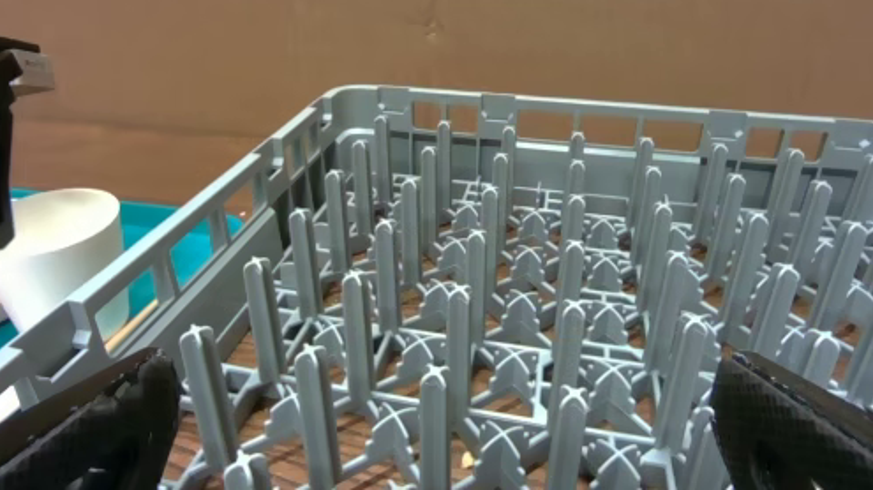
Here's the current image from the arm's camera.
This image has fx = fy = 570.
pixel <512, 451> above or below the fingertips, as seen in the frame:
below
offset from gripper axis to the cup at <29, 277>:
left by 23.1 cm and down by 11.3 cm
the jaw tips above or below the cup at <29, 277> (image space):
below
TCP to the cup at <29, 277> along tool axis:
18.7 cm
